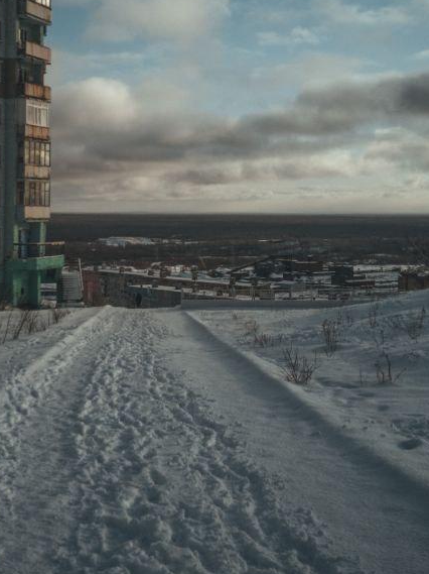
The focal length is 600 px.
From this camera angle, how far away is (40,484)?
244 inches

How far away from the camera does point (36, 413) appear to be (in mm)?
8696

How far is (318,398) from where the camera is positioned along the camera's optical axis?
10.1 m

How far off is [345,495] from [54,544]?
278cm

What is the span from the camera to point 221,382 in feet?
37.8

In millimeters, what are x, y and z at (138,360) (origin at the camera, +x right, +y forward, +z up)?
(-1743, 13592, -1556)

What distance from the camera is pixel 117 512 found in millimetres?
5709

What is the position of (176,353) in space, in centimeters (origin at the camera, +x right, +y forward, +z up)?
(-99, 1496, -152)

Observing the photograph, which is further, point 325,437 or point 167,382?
point 167,382

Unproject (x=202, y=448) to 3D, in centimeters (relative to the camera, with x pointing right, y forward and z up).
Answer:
(-20, 760, -186)

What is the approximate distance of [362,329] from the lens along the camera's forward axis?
1728 cm

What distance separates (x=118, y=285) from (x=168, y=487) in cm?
4425

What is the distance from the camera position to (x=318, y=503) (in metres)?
6.13

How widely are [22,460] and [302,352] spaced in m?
9.44

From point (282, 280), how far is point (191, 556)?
54.4 meters

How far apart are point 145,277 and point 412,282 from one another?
24.6m

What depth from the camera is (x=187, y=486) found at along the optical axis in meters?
6.43

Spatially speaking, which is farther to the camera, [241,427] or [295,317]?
[295,317]

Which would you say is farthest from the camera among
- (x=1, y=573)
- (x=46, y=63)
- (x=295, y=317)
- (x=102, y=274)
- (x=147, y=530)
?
(x=102, y=274)

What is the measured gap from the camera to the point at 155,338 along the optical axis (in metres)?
17.9

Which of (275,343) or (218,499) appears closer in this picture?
(218,499)

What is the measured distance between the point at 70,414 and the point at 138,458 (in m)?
2.08

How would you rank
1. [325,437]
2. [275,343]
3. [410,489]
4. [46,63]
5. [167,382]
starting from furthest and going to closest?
[46,63], [275,343], [167,382], [325,437], [410,489]
